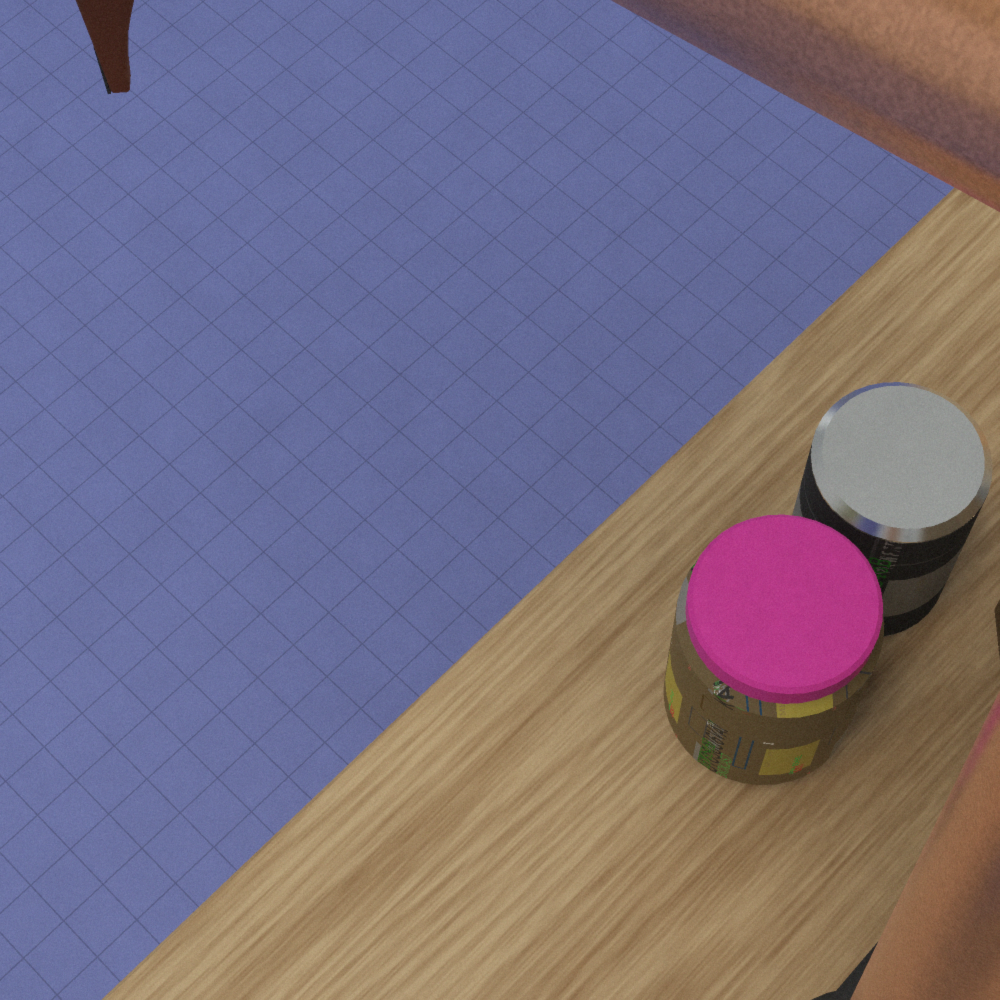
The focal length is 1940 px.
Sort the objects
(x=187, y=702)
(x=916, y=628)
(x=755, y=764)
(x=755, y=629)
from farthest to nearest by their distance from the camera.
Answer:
1. (x=187, y=702)
2. (x=916, y=628)
3. (x=755, y=764)
4. (x=755, y=629)

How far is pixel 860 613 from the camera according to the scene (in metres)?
0.760

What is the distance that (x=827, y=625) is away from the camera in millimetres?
758

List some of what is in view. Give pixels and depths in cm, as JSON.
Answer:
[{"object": "jar", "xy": [772, 648], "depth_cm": 75.4}]

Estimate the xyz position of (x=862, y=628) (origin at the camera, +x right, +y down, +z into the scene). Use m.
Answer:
(0.142, 0.050, 0.757)

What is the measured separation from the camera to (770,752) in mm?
800

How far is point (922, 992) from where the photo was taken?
1.723 feet

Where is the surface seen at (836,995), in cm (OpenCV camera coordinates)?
(12.0, 17.7, 69.0)

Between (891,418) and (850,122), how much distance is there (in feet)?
1.757

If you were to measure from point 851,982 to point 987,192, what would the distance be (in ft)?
1.568

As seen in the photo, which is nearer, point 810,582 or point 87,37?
point 810,582

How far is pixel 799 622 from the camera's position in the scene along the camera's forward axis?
2.489ft

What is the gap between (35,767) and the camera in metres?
1.616

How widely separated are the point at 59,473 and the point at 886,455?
1.096m

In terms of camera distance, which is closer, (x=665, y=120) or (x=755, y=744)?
(x=755, y=744)

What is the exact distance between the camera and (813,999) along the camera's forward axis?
77.3 centimetres

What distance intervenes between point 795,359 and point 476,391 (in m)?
0.846

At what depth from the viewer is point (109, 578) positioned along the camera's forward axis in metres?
1.692
